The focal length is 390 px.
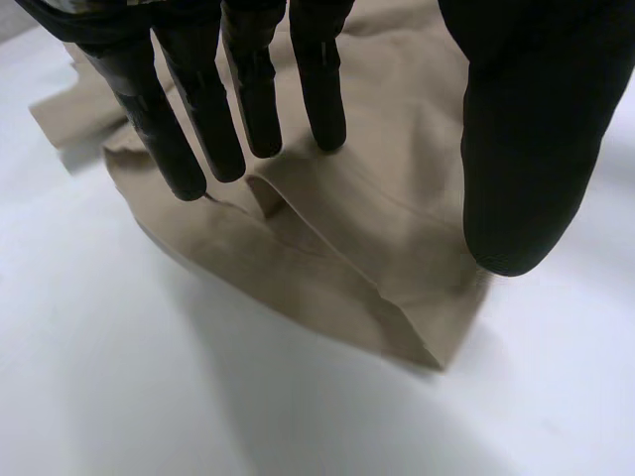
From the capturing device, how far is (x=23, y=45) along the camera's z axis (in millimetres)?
579

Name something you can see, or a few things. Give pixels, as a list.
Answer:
- counter (150, 377)
- shorts (377, 198)

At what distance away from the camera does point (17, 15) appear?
613 millimetres
